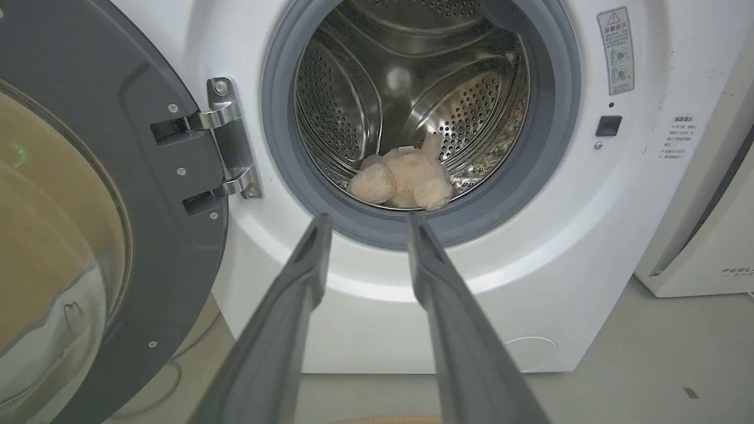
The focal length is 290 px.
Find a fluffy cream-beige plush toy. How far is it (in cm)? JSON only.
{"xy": [402, 180], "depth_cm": 49.8}
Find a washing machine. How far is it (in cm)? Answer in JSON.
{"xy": [200, 112], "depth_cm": 28.5}
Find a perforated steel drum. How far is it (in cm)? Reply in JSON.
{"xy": [414, 71], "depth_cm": 64.2}
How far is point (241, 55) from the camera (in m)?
0.29
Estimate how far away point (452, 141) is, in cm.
72.0
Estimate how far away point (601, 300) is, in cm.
42.0
